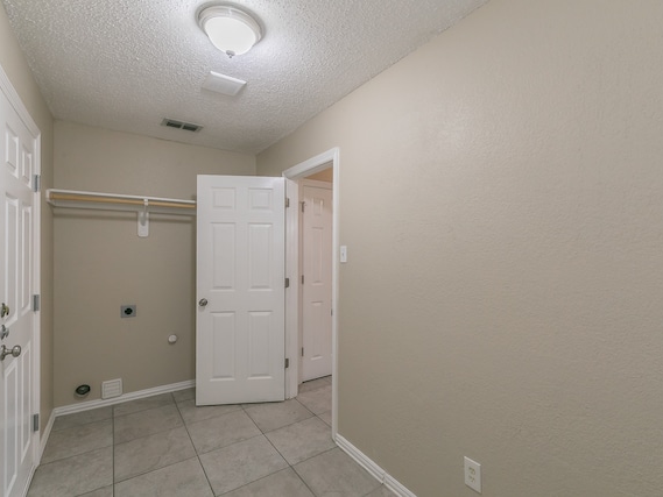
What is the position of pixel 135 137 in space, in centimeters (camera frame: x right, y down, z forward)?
(-178, -101, 308)

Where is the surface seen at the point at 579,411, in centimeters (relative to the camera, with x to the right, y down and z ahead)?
(86, 57, 111)

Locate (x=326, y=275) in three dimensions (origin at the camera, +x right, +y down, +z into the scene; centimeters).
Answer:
(-4, 29, 358)

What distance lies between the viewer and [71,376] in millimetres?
2799

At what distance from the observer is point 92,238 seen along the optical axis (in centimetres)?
289

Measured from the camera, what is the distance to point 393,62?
1.87 meters

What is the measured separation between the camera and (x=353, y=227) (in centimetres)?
221

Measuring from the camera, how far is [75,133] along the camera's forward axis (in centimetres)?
284

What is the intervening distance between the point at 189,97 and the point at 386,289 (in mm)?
1904

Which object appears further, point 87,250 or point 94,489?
point 87,250

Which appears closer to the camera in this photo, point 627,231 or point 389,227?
point 627,231

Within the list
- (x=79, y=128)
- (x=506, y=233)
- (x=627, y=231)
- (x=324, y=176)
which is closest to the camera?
(x=627, y=231)

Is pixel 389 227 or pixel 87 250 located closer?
pixel 389 227

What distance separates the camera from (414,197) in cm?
176

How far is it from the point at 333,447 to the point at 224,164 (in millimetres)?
2825

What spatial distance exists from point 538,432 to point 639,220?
841mm

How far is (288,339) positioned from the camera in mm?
3035

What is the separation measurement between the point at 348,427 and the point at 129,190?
2.73 m

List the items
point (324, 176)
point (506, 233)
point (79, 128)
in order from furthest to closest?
point (324, 176) > point (79, 128) > point (506, 233)

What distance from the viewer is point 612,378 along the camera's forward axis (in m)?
1.04

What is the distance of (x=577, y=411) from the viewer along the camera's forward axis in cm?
112

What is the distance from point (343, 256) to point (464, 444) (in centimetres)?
128

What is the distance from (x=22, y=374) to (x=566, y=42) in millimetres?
3001
